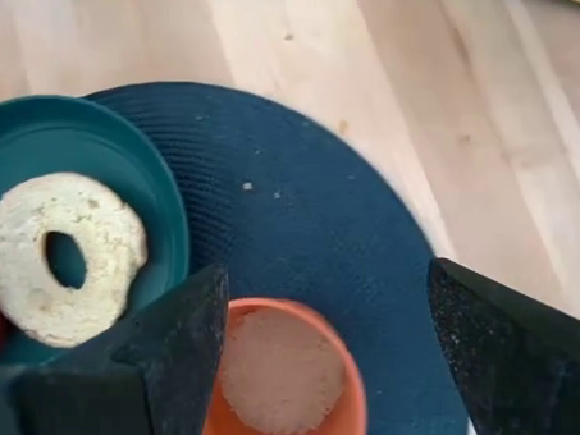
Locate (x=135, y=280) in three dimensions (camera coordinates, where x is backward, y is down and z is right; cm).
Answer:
(-25.7, 3.9, -9.7)

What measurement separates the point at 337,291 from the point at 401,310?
0.039 metres

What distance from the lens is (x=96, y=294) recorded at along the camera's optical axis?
0.249m

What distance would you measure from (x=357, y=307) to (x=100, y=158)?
0.618 feet

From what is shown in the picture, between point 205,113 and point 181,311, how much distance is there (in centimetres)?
21.9

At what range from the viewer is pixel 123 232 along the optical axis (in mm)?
251

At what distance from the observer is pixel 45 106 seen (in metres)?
0.259

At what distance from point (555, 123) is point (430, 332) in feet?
0.479

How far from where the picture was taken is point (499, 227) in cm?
24.8

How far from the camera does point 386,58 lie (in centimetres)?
26.9

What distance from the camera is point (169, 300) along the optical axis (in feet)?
0.269

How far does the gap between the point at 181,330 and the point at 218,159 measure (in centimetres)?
20.6

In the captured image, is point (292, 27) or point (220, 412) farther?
point (292, 27)

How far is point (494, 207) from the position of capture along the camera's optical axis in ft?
0.820

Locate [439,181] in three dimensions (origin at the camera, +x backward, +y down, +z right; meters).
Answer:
(-0.255, -0.022, 0.091)

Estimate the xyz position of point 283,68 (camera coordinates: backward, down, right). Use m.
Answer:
(-0.276, -0.099, -0.004)

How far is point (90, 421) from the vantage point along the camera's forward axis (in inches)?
1.84

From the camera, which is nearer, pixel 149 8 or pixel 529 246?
pixel 529 246

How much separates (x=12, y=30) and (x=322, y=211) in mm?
270

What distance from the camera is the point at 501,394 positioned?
77 millimetres

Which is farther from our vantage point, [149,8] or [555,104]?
[149,8]
